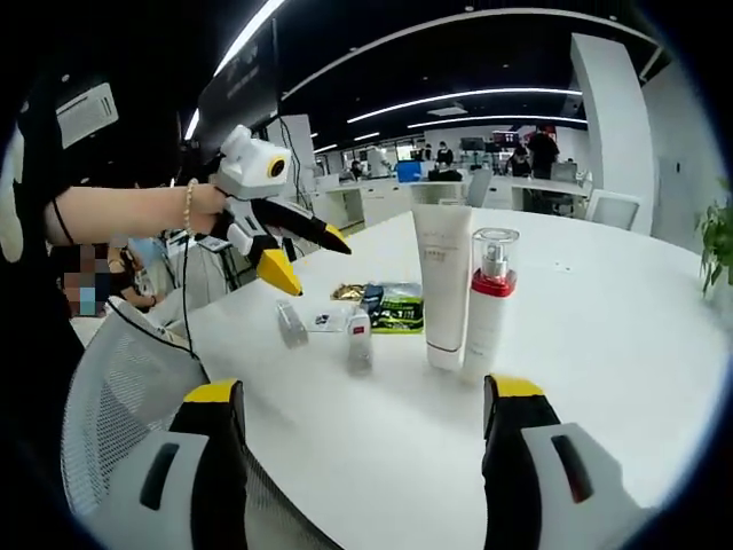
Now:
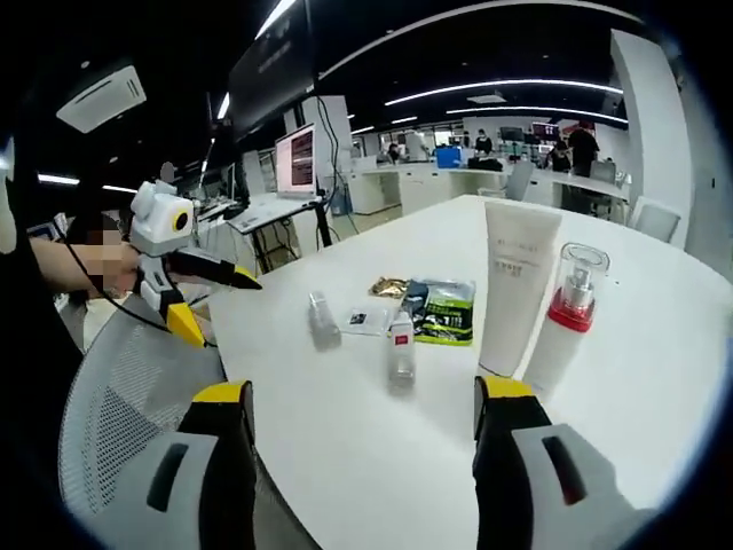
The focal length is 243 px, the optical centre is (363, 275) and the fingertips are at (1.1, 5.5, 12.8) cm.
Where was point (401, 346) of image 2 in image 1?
[358, 335]
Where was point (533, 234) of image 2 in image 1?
[451, 223]
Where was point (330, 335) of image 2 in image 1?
[297, 333]
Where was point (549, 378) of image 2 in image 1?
[485, 344]
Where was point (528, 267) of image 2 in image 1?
[450, 252]
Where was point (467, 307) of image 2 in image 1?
[419, 302]
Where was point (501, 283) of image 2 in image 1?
[430, 268]
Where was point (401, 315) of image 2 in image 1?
[358, 311]
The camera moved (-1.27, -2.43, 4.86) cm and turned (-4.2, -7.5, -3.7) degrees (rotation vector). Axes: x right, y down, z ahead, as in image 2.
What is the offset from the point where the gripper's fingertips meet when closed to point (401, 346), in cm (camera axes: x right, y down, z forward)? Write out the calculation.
Same point in image 1: (358, 335)
Lens distortion: small
Without the rotation = (358, 335) rotated by (4.2, 7.5, 3.7) degrees = (386, 317)
Parallax in y = 317 - 346 = -29 px
Pixels from centre = 317 - 275 = 42 px
Depth = (focal length × move down - pixels from centre × move ahead) / parallax = (243 × (-2.43) - 42 × 4.86) / (-29) = (-590.49 - 204.12) / (-29) = -794.61 / (-29) = 27.4 cm
Right of the camera ≈ 4.4 cm
Down from the camera ≈ 8.4 cm
From the fingertips = (right, down, depth) - fingertips = (4.4, 8.4, 27.4) - (1.1, 5.5, 12.8) = (3.3, 2.9, 14.6) cm
Between the fingers? no
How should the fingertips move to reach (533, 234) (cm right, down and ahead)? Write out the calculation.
Same point in image 1: (451, 223)
Lens distortion: too large to triangulate
Estimated depth ≈ 13.7 cm
Right of the camera ≈ 11.8 cm
Down from the camera ≈ -2.9 cm
From the fingertips = (right, down, depth) - fingertips = (11.8, -2.9, 13.7) - (1.1, 5.5, 12.8) = (10.7, -8.4, 0.9) cm
Between the fingers? no
